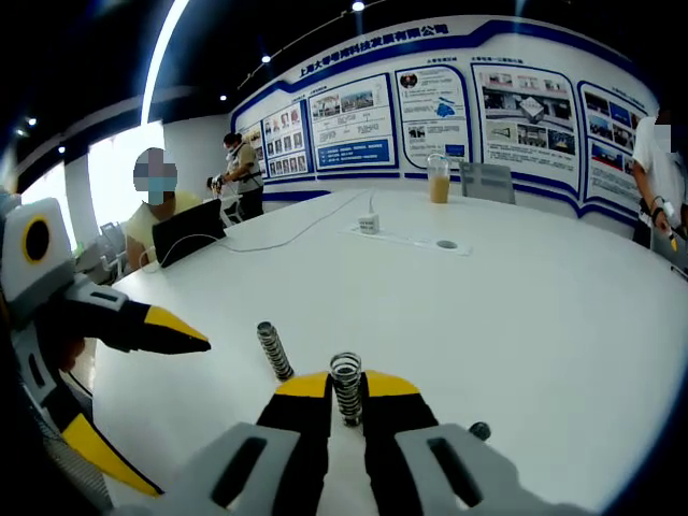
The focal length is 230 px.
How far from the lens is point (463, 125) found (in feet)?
4.934

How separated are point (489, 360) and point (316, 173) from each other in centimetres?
306.0

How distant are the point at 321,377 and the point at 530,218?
77.8 centimetres

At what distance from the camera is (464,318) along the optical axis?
0.707 feet

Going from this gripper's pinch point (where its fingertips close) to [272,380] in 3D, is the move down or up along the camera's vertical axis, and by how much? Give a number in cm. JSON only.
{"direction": "down", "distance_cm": 3.7}

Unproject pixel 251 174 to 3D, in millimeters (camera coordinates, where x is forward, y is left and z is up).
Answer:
(2101, 1028, 966)

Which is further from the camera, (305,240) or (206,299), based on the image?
(305,240)

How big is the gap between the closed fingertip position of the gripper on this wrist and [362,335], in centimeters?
8.9

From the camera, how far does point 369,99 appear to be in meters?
1.916

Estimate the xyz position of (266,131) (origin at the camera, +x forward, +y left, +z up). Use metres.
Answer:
(3.097, 1.361, 2.225)

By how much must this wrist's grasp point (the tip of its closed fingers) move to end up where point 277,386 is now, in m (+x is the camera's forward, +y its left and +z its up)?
(0.039, 0.063, -0.039)

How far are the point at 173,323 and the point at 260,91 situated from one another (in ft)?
13.807

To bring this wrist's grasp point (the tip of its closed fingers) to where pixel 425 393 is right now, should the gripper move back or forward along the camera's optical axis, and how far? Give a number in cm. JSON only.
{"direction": "forward", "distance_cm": 2.0}

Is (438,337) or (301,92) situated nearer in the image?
(438,337)

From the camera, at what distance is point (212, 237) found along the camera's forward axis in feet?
1.769

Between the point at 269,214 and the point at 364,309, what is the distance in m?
0.679

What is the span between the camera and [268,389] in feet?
0.526

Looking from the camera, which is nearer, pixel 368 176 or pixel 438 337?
pixel 438 337

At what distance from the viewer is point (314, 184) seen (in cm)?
297.4

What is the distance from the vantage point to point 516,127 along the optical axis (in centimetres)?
120.5

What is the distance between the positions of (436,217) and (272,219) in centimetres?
51.2

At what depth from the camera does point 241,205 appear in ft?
7.155

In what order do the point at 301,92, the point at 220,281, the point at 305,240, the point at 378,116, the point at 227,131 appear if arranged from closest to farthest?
1. the point at 220,281
2. the point at 305,240
3. the point at 378,116
4. the point at 301,92
5. the point at 227,131

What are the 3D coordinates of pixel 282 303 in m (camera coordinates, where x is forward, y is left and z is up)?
(0.277, 0.084, -0.048)

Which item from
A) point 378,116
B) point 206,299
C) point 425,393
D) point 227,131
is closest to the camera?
point 425,393

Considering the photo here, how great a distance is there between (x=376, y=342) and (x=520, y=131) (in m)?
2.073

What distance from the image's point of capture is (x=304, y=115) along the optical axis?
2510 millimetres
